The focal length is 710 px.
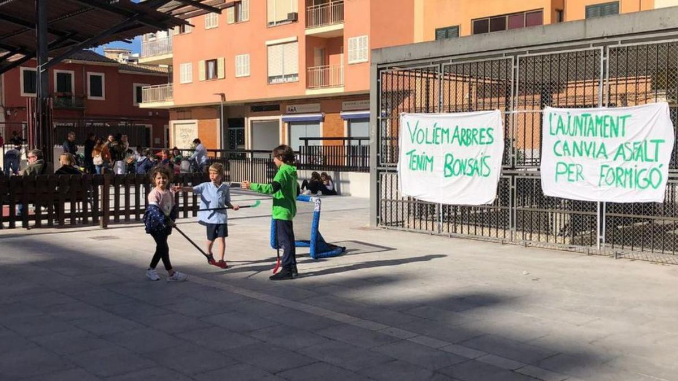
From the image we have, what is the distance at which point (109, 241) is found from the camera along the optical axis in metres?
12.1

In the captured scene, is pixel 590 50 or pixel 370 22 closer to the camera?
pixel 590 50

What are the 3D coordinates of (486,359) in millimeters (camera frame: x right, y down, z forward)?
(1149, 1318, 5535)

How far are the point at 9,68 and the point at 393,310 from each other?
51.9ft

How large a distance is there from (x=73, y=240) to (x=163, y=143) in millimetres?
40693

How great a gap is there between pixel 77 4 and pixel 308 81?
20.3 metres

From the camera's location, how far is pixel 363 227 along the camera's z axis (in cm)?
1413

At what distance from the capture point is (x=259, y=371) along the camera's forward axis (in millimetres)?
5223

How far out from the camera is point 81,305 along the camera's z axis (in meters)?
7.34

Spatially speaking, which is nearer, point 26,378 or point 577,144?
point 26,378

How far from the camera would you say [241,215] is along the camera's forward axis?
1686 cm

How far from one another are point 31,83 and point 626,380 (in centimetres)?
4698

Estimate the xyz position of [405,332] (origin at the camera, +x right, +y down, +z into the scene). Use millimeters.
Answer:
(595, 1271, 6359)

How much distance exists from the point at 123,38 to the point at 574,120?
11447 millimetres

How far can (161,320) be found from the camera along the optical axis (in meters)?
6.73

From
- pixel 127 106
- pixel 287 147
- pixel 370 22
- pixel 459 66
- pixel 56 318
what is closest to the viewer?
pixel 56 318

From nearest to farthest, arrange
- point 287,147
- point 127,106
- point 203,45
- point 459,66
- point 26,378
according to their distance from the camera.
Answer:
1. point 26,378
2. point 287,147
3. point 459,66
4. point 203,45
5. point 127,106

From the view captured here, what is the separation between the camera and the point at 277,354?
223 inches

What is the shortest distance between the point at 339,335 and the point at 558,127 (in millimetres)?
6257

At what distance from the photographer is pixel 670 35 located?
32.8 ft

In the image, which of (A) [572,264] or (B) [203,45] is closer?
(A) [572,264]

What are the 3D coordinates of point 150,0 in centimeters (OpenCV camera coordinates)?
(-430, -432, 1612)

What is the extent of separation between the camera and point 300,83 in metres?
35.0
